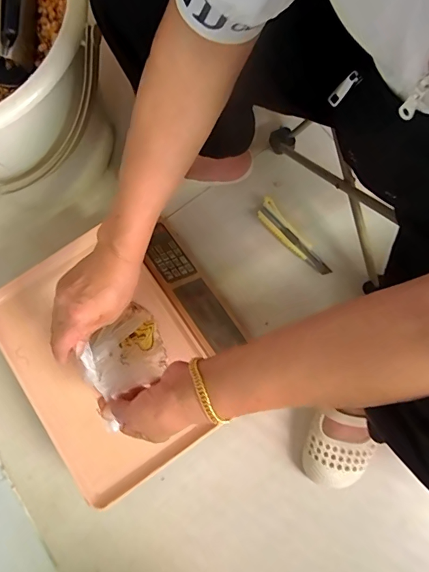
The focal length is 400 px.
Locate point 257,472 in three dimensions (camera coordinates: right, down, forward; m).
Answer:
(0.067, 0.294, 0.652)

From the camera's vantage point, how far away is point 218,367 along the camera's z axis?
0.357 metres

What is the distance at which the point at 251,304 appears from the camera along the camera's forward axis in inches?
27.54

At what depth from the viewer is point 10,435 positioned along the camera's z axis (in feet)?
2.192

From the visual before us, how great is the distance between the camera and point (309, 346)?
1.003 feet

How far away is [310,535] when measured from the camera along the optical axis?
0.649 meters

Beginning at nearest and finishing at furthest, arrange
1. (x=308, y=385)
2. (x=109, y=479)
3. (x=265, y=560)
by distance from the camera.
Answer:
(x=308, y=385) → (x=109, y=479) → (x=265, y=560)

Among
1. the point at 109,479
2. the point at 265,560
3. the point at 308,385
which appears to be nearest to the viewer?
the point at 308,385

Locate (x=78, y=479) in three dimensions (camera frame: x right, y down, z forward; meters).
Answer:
(-0.181, 0.257, 0.542)

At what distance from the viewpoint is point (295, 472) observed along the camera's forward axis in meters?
0.651

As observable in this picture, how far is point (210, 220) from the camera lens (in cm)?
72.2

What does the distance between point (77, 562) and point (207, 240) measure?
0.548 meters

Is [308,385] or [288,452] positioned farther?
[288,452]

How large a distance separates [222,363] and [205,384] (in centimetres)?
2.4

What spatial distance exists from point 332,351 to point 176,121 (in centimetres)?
22.8

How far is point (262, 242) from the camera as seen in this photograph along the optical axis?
0.716 m

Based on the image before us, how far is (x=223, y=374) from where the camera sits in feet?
1.145

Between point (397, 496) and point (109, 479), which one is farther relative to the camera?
point (397, 496)

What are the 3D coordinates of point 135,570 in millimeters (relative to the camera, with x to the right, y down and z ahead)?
(-120, 429, 626)

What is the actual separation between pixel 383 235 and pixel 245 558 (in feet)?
1.840

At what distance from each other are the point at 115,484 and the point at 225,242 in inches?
16.15

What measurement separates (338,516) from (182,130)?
0.624 m
